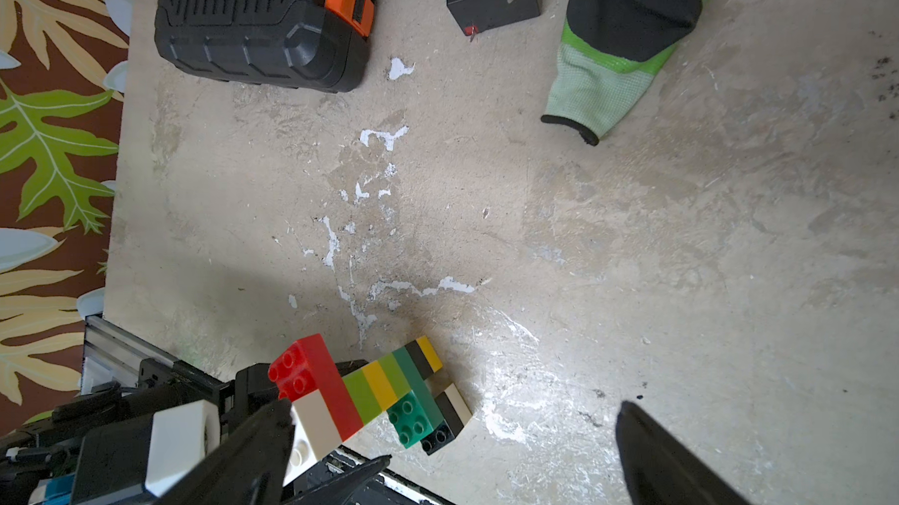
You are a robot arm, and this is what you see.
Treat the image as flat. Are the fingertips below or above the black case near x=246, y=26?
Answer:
below
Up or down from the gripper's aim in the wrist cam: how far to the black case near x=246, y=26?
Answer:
11.0 cm up
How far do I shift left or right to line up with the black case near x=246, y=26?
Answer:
19.8 cm to the left
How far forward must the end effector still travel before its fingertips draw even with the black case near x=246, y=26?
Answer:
31.0 cm
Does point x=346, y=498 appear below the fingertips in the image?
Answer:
yes
